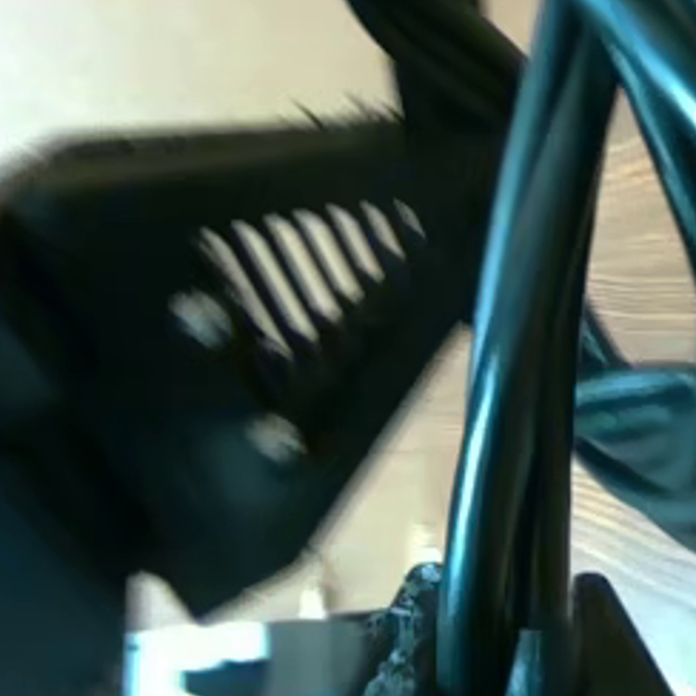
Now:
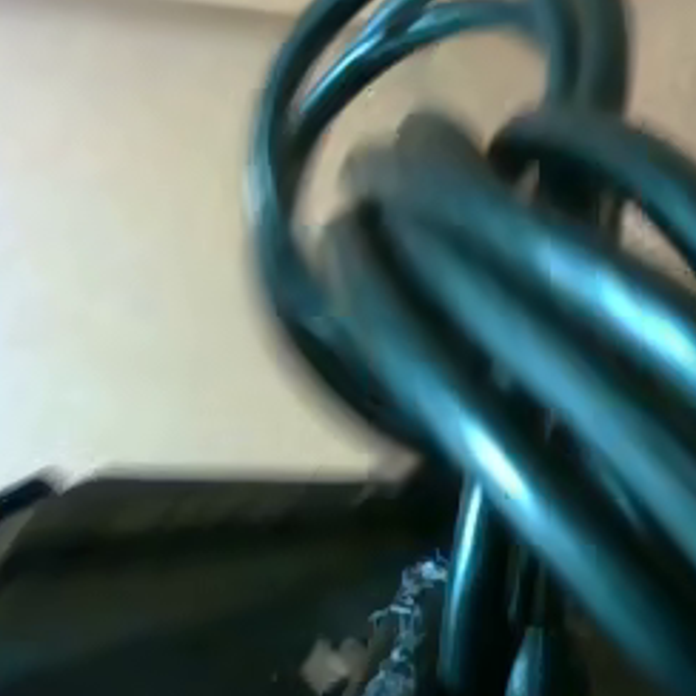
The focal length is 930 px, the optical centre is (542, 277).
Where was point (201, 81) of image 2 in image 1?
out of view
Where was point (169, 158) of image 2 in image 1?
out of view
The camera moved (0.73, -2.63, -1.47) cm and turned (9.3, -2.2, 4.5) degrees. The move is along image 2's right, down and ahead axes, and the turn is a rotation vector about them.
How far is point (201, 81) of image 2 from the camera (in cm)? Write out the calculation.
Match in image 1: out of view, so can't triangulate
Estimated depth ≈ 93.1 cm
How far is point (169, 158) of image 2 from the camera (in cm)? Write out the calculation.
Match in image 1: out of view, so can't triangulate
Estimated depth ≈ 90.5 cm
